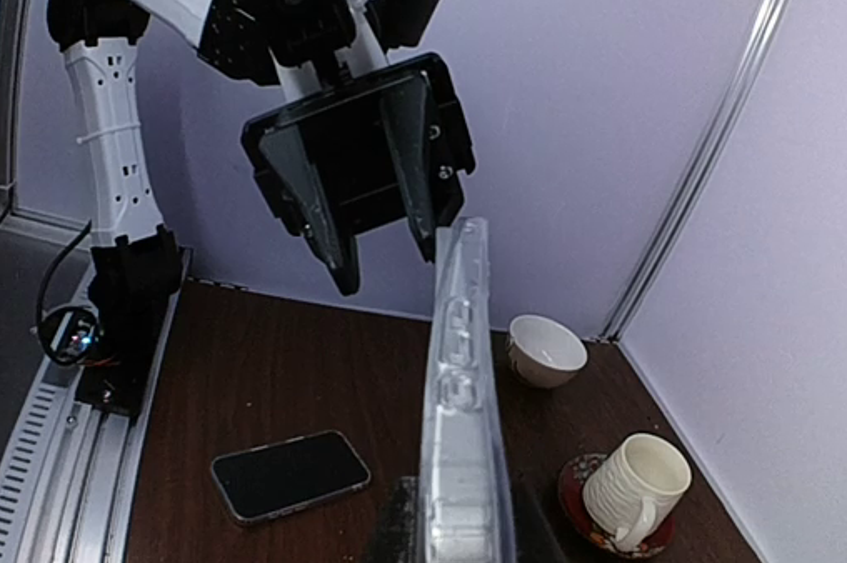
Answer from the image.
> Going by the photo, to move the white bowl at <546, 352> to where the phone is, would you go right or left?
left
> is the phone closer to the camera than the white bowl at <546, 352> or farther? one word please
closer
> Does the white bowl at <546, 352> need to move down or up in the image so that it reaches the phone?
down
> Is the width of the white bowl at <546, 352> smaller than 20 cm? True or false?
true
